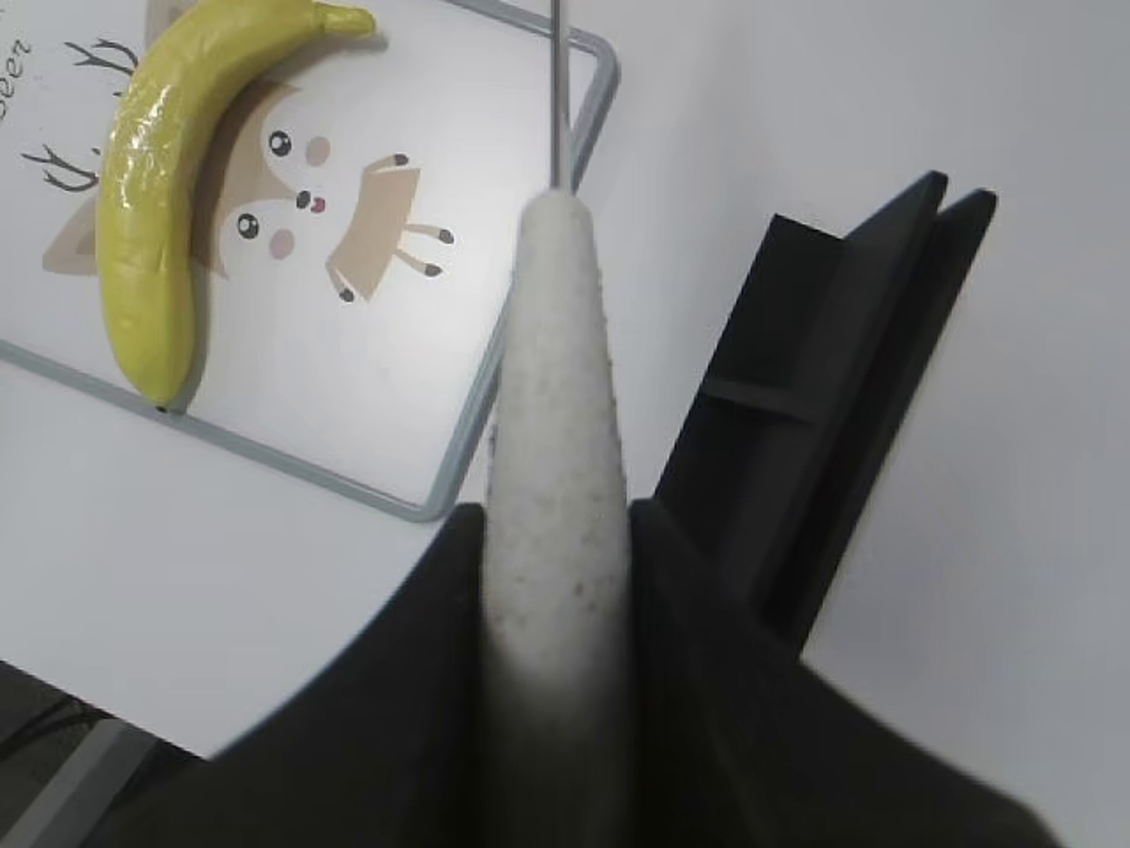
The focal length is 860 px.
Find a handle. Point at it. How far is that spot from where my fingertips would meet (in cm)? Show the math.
Where the fingertips would meet: at (560, 573), depth ~ 12.1 cm
Handle: at (555, 405), depth ~ 10.7 cm
Ahead = object depth - fingertip depth = 10.7 - 12.1 = -1.4 cm
Right of the fingertips ~ -0.1 cm
Down from the fingertips ~ -2.4 cm
Total distance = sqrt(ahead**2 + right**2 + down**2) = sqrt((-1.4)**2 + (-0.1)**2 + (-2.4)**2) = 2.8 cm
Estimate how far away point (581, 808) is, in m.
0.087
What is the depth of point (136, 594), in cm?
39.0
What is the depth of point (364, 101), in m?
0.374
